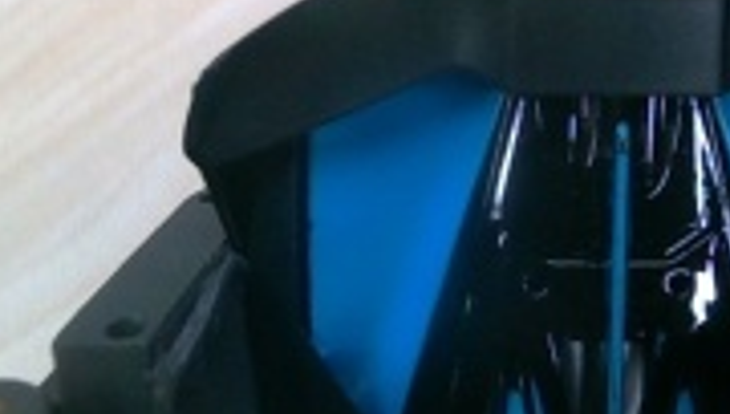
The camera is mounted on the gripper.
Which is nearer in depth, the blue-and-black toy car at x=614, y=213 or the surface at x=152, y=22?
The nearer one is the blue-and-black toy car at x=614, y=213.
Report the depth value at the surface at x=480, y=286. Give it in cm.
Close to 7.3 cm.
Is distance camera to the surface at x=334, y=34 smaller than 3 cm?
No
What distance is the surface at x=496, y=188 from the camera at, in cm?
Maybe 7.0 cm.
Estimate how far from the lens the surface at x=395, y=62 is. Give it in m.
About 0.067 m.
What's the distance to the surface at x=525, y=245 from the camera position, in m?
About 0.071 m from the camera.
